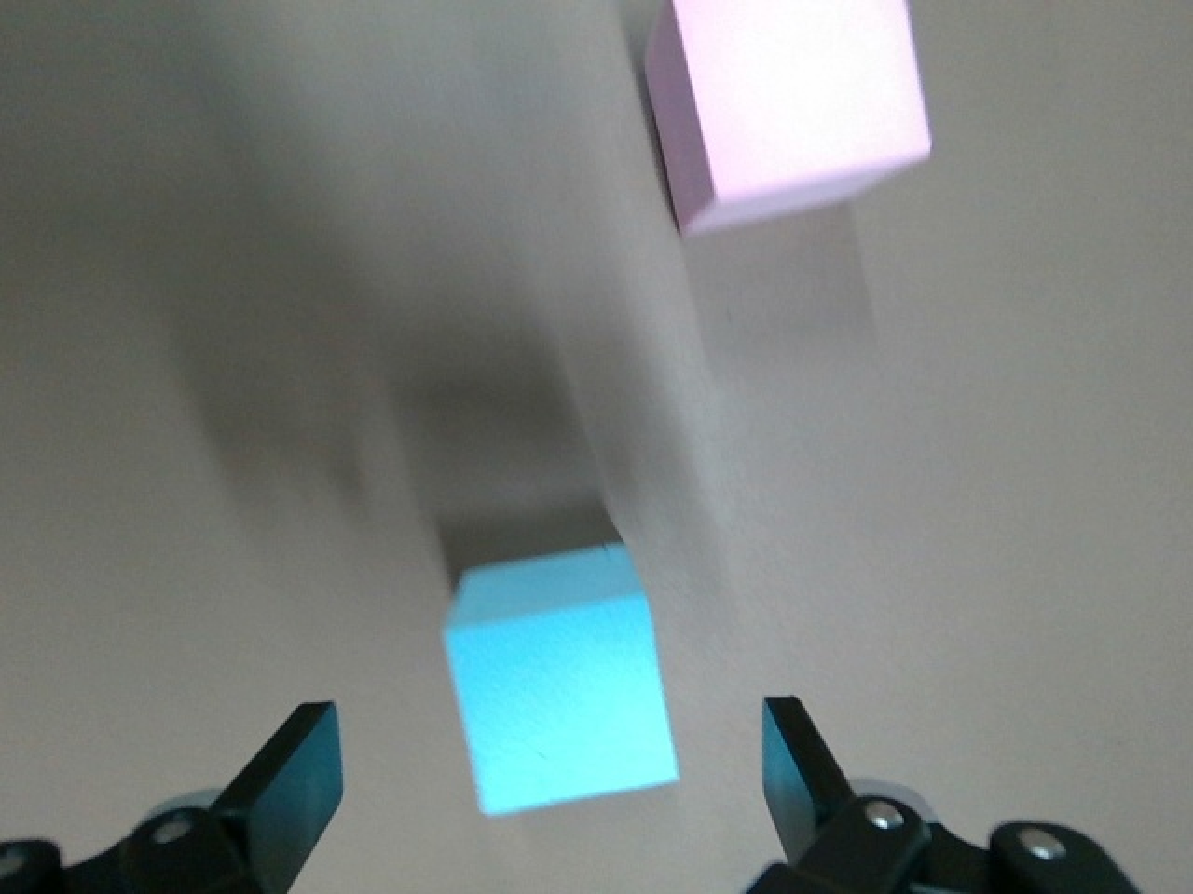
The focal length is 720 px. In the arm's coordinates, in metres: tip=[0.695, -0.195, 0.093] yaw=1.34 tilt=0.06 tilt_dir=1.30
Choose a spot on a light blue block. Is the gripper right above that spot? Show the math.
Light blue block: pixel (548, 637)
Spot straight below the gripper: (553, 654)
Gap right in the image ≈ -0.001 m
Gap up in the image ≈ 0.005 m
Image right, in the arm's axes = (cos(yaw), sin(yaw)) = (cos(1.34), sin(1.34)) = (0.229, 0.973)
Image up, in the arm's axes = (-sin(yaw), cos(yaw)) = (-0.973, 0.229)
Move = gap right × image right + gap up × image up = -0.001 × (0.229, 0.973) + 0.005 × (-0.973, 0.229) = (-0.005, 0.000) m
Target = tip + move = (0.695, -0.195) + (-0.005, 0.000) = (0.690, -0.195) m
Distance to move = √((-0.005)² + 0.000²) = 0.005 m
Lined up (within 0.02 m)? 0.005 < 0.02, so yes
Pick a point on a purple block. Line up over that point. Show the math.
Purple block: pixel (789, 101)
Spot straight below the gripper: (553, 654)
Gap right in the image ≈ 0.065 m
Gap up in the image ≈ 0.148 m
Image right, in the arm's axes = (cos(yaw), sin(yaw)) = (cos(1.34), sin(1.34)) = (0.229, 0.973)
Image up, in the arm's axes = (-sin(yaw), cos(yaw)) = (-0.973, 0.229)
Move = gap right × image right + gap up × image up = 0.065 × (0.229, 0.973) + 0.148 × (-0.973, 0.229) = (-0.129, 0.097) m
Target = tip + move = (0.695, -0.195) + (-0.129, 0.097) = (0.566, -0.098) m
Distance to move = √((-0.129)² + 0.097²) = 0.161 m
Lined up before the move (within 0.02 m)? 0.161 ≥ 0.02, so no
